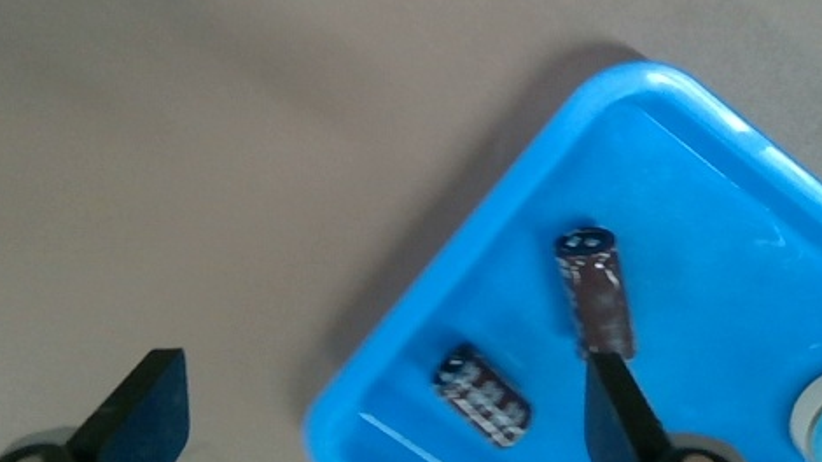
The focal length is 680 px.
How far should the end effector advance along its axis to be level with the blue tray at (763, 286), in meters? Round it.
0.17 m
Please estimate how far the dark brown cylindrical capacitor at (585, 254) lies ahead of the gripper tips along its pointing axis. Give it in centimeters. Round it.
14 cm
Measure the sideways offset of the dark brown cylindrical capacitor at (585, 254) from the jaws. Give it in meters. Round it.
right: 0.08 m
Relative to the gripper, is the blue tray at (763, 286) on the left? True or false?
false
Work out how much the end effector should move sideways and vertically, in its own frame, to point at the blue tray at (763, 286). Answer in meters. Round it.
right: 0.18 m and down: 0.03 m
